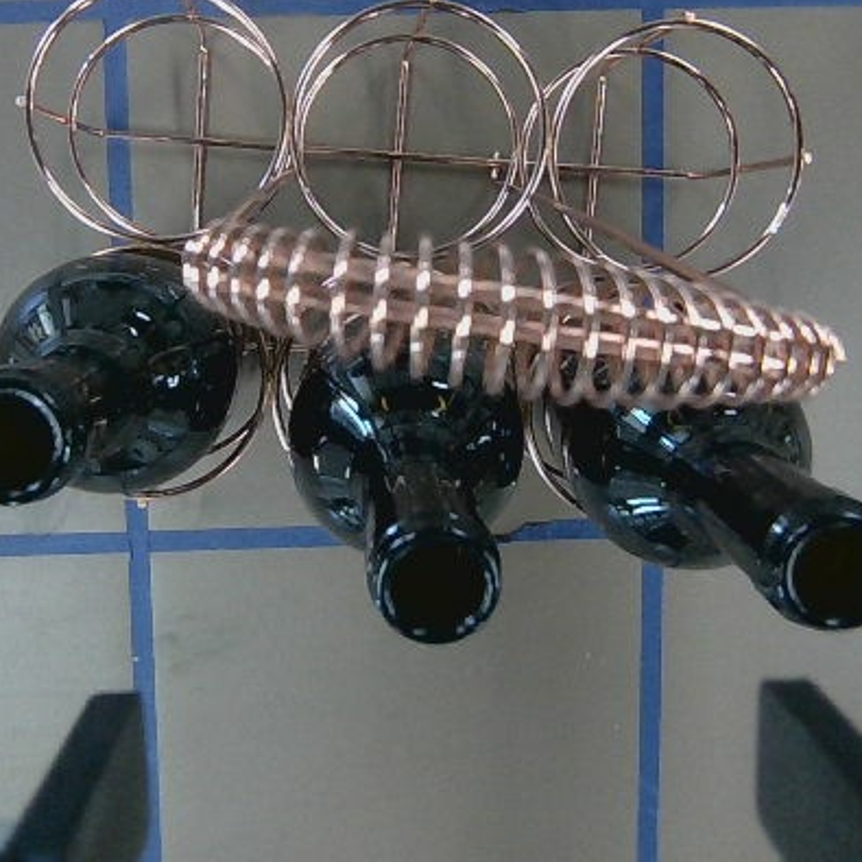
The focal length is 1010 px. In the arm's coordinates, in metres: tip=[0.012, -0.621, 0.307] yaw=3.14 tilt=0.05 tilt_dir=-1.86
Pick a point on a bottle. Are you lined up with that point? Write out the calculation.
Bottle: at (105, 393)
Going straight down, the gripper lands at: (425, 611)
Gap right in the image ≈ -0.071 m
Gap up in the image ≈ 0.044 m
Image right, in the arm's axes = (cos(yaw), sin(yaw)) = (cos(3.14), sin(3.14)) = (-1.000, 0.002)
Image up, in the arm's axes = (-sin(yaw), cos(yaw)) = (-0.002, -1.000)
Move = gap right * image right + gap up * image up = -0.071 * (-1.000, 0.002) + 0.044 * (-0.002, -1.000) = (0.071, -0.044) m
Target = tip + move = (0.012, -0.621) + (0.071, -0.044) = (0.083, -0.665) m
Distance to move = sqrt(0.071^2 + (-0.044)^2) = 0.084 m
Lined up (within 0.02 m)? 0.084 >= 0.02, so no
